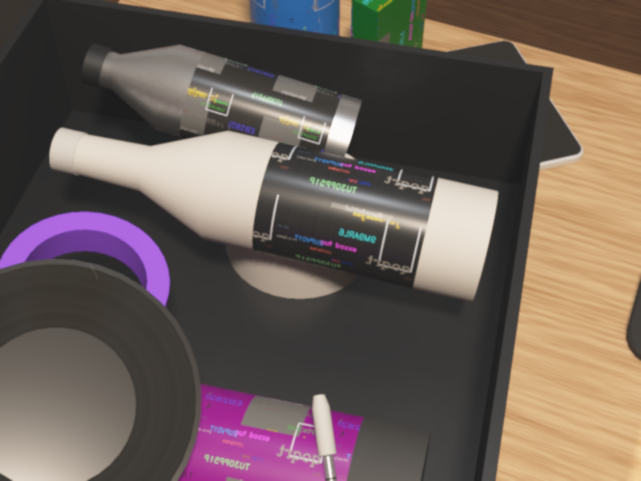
Q: What's the camera's distance to the spot at pixel (557, 326)? Reply in plain English.
A: 0.756 metres.
Q: What's the depth of the spot at pixel (618, 463) in this frame? Reply in plain English.
A: Roughly 0.684 metres from the viewpoint.
Q: Compared with the spot at pixel (563, 108), is the bottle seen at (222, 97) closer to the camera? Reply YES or NO.
A: YES
Q: The spot at pixel (618, 463) and the bottle seen at (222, 97): distance? Reply in plain English.
A: Somewhere around 0.363 metres.
Q: I want to know how far the spot at pixel (241, 276) is from the camera. Reply in plain English.
A: It's roughly 0.781 metres from the lens.
Q: i need the depth for the spot at pixel (369, 301)
Reply in plain English.
A: Looks like 0.768 metres.
